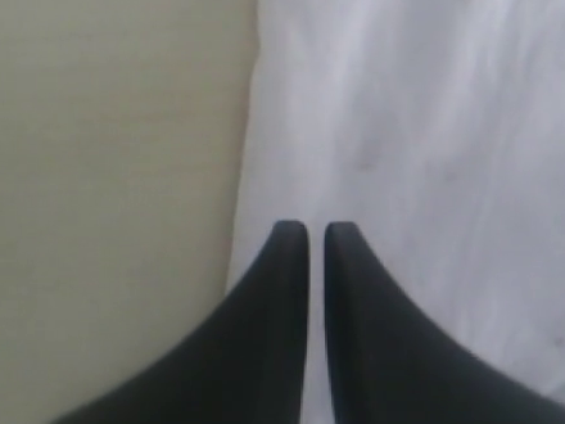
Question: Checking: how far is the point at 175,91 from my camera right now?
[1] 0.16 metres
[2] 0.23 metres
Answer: 1

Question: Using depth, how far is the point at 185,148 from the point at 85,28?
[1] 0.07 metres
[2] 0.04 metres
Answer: 2

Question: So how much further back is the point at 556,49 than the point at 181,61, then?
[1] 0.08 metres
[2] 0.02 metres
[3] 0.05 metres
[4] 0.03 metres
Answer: 3

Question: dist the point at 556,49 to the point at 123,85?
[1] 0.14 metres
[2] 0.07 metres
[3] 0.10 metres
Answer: 1

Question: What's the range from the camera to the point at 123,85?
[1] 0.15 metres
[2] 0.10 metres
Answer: 1

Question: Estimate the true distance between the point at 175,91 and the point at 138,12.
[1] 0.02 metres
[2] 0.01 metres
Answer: 1

